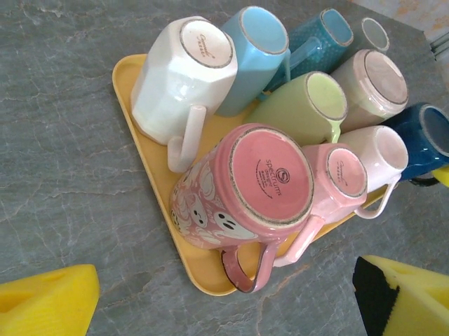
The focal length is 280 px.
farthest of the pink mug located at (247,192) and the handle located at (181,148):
the handle
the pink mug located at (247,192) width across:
8.1 centimeters
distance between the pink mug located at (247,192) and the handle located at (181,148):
9.8 centimeters
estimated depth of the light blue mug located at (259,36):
25.9 centimeters
